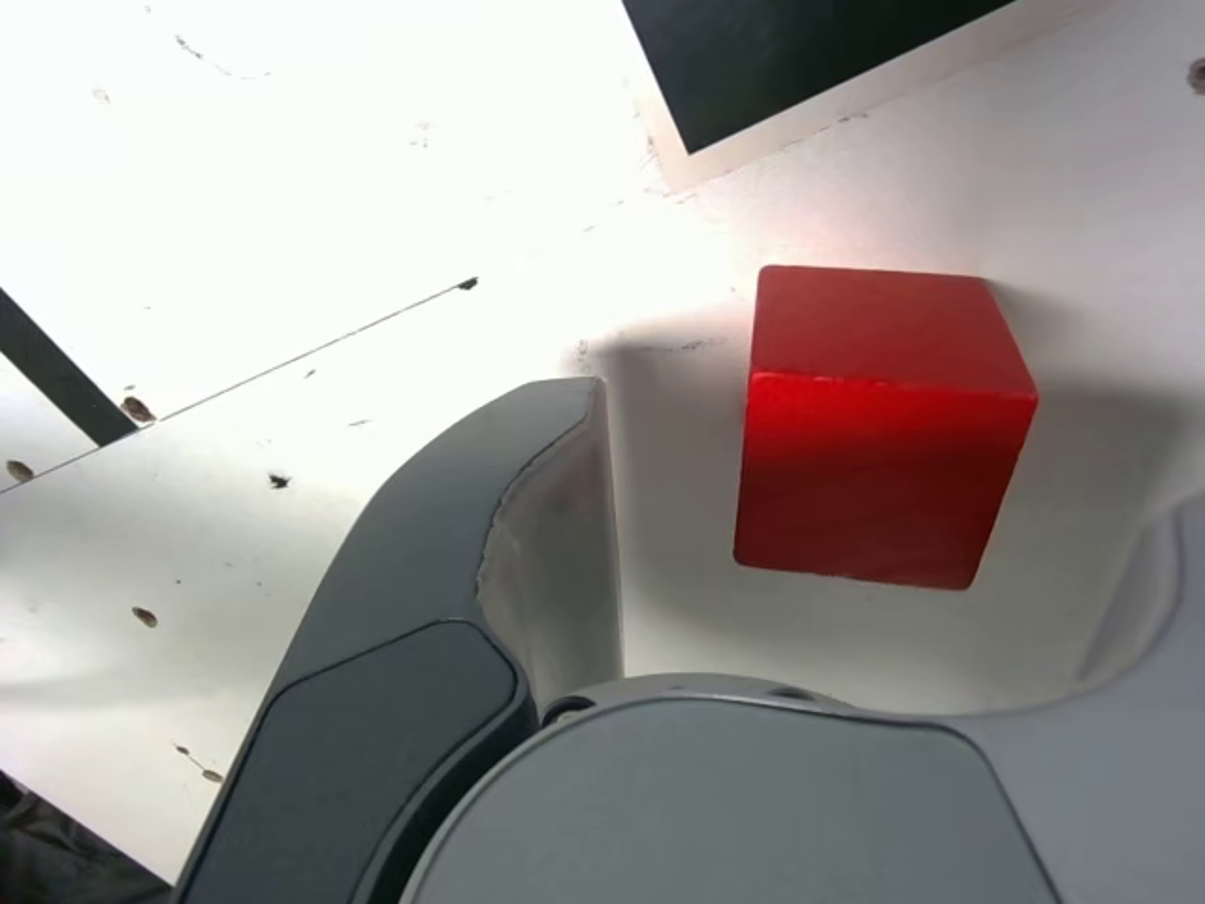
- Grasp planning: width of the red cube, in millimetres? Format: JSON
- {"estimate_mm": 38}
- If you measured the red cube with a tape, what would you get along its longest side, in millimetres? Format: JSON
- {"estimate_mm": 54}
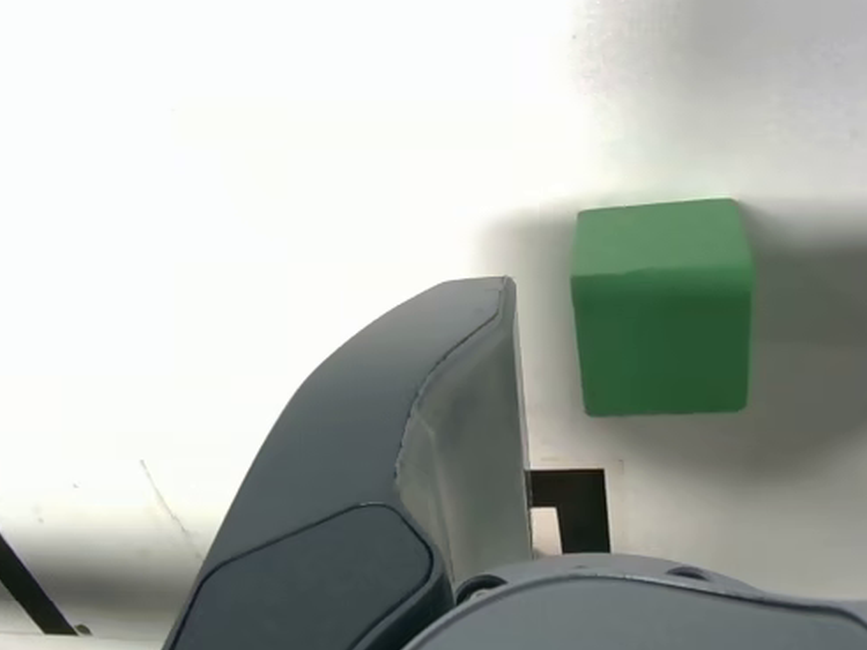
- Grasp planning: width of the green cube, in millimetres? Format: JSON
- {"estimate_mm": 38}
- If you measured the green cube with a tape, what would you get along its longest side, in millimetres? Format: JSON
- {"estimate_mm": 54}
